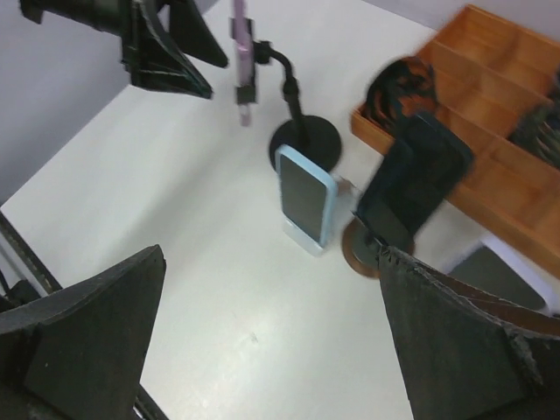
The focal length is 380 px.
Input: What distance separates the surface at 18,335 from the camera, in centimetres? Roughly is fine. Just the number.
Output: 7
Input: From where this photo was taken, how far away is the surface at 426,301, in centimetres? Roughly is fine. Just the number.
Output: 10
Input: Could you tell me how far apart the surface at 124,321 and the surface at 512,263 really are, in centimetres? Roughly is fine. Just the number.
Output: 31
